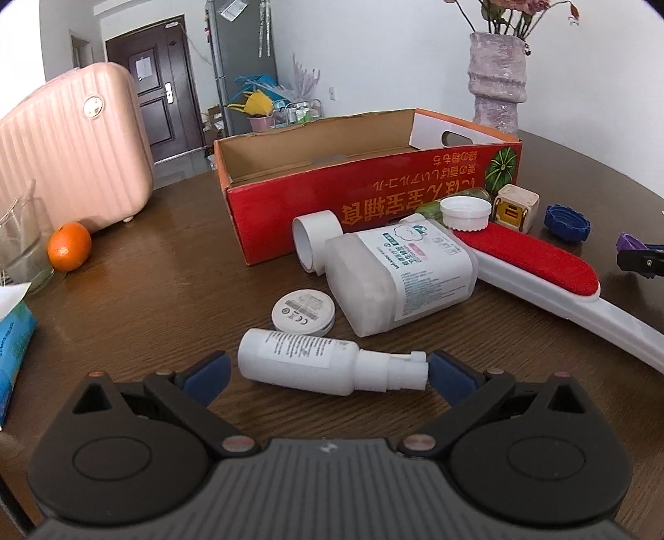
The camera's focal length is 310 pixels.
Depth-wise, of pixel (375,102) and pixel (274,134), the nearer is pixel (274,134).
The distance from pixel (375,102) to pixel (316,220) is 139.0 cm.
The camera depth at pixel (368,246) is 18.6 cm.
The depth of pixel (179,73) is 327.2 cm.
The distance from the camera to pixel (388,103) comes out to 123.8 cm.
Of pixel (316,220) and pixel (179,234), the lower depth value goes to pixel (316,220).
Taking depth into account, pixel (179,73) and pixel (274,134) are 439.2 cm apart.
